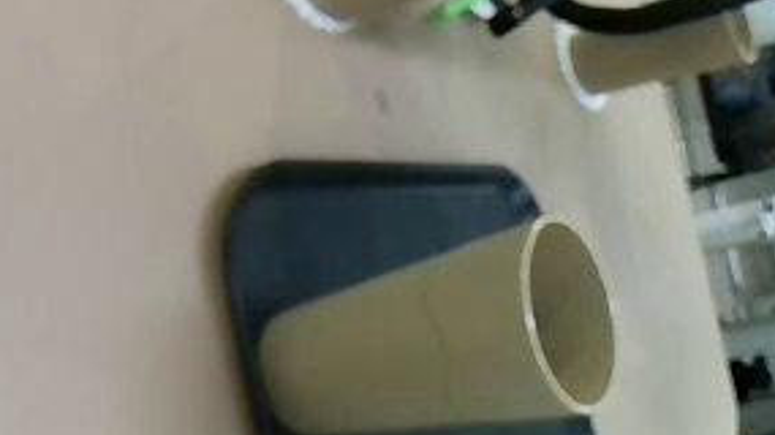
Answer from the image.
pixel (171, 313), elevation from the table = 0.00 meters
